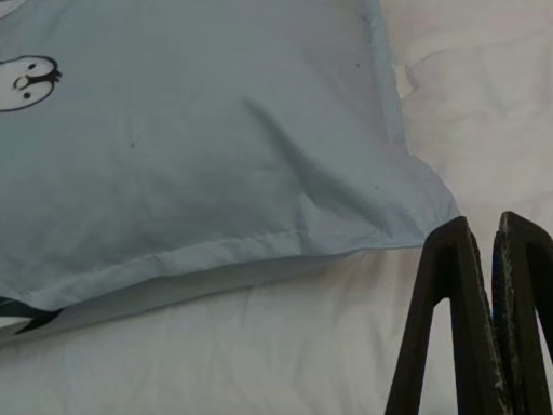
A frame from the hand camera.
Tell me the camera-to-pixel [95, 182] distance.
Approximately 16 inches
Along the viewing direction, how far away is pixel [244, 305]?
Approximately 18 inches
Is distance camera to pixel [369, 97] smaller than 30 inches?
Yep
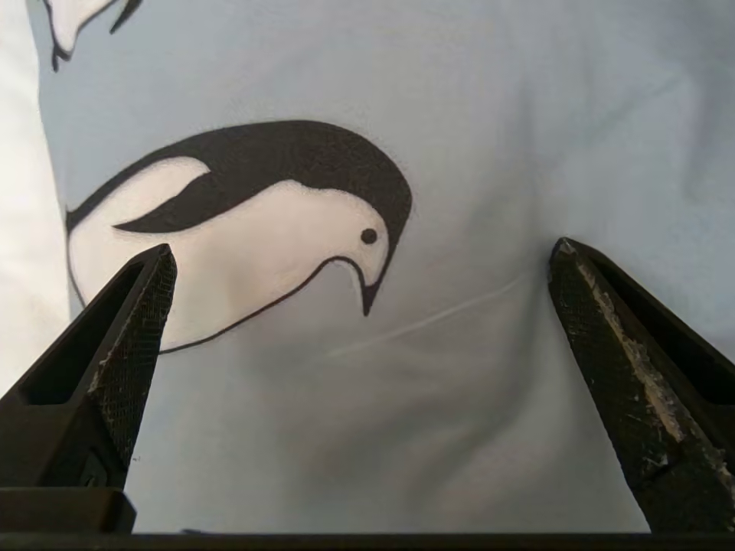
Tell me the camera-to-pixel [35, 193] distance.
Approximately 12 inches
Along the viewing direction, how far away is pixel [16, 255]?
Approximately 12 inches
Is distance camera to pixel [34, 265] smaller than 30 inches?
Yep
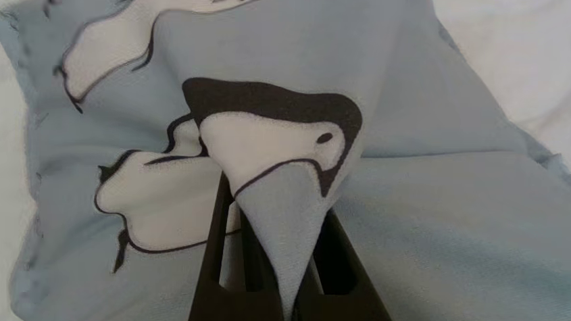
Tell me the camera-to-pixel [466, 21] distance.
Approximately 21 inches
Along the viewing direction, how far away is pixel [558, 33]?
Approximately 20 inches
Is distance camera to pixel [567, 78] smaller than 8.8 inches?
Nope
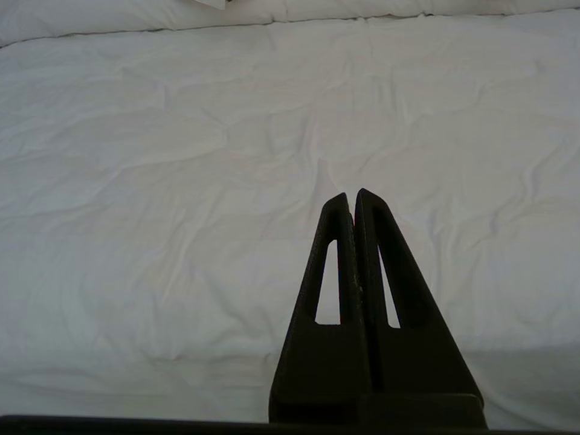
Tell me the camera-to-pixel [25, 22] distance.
Approximately 40 inches
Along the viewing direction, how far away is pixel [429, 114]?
Approximately 26 inches
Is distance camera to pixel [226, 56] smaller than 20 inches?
Nope
